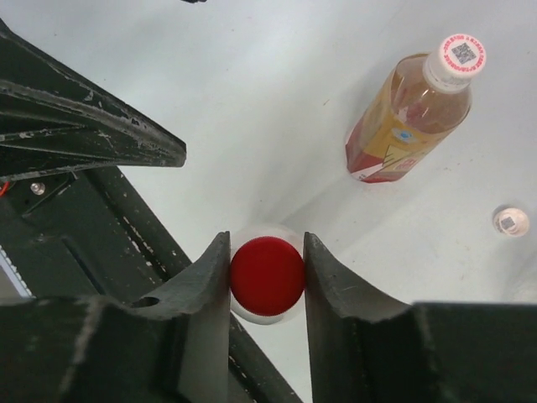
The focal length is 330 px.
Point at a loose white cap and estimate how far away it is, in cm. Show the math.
Location: (511, 220)
Endpoints: (511, 206), (511, 236)
Apparent size = 236 − 206 = 30 px
Real size ≈ 3.2 cm
Depth = focal length × real size ÷ apparent size = 330 × 3.2 ÷ 30 = 35.2 cm
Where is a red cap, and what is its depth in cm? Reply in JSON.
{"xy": [267, 275], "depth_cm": 12.7}
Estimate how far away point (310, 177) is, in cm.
37.1
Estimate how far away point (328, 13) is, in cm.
41.1
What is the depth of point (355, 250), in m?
0.355
